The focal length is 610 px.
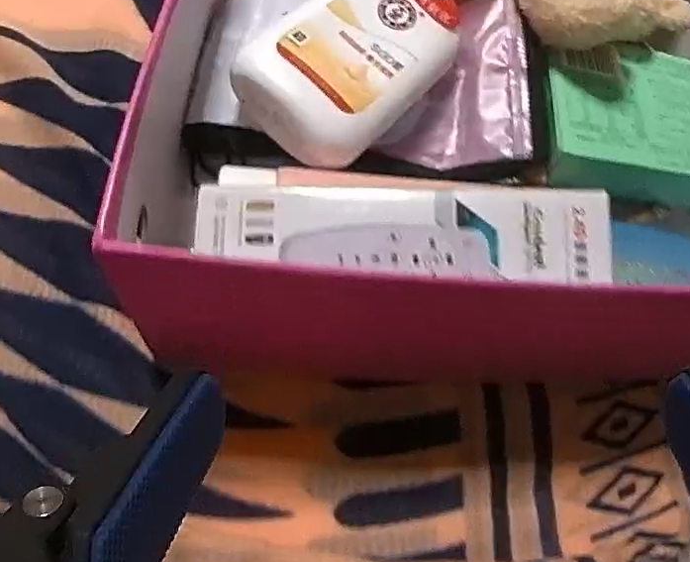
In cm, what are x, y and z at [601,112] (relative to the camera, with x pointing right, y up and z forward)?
(12.2, 8.0, 26.7)

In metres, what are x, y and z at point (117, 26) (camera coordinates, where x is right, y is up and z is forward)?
(-0.140, 0.144, 0.322)

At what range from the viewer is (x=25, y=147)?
0.280 meters

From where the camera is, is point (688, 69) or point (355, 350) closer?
point (355, 350)

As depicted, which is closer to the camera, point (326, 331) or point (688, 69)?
point (326, 331)

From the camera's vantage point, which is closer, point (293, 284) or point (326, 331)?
point (293, 284)

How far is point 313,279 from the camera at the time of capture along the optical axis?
16.4cm

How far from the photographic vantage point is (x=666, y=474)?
0.252m

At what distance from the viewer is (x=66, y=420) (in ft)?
0.760

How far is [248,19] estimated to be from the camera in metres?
0.287

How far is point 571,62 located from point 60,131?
0.865ft

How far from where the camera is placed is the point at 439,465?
24.7 cm

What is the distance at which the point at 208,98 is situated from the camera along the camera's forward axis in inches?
10.70

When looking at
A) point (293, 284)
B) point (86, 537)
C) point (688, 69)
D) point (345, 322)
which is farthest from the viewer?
point (688, 69)

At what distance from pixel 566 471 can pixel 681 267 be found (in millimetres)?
105

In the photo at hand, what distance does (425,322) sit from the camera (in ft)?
0.629

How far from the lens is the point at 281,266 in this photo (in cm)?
15.9

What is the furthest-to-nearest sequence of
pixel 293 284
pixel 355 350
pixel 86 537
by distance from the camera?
pixel 355 350 > pixel 293 284 > pixel 86 537

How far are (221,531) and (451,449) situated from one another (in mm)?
102

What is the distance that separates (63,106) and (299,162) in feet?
0.440

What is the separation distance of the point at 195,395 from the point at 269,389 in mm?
147

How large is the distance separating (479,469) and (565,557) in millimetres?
56

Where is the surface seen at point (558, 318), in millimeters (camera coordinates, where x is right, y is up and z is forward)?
(69, -13, 190)
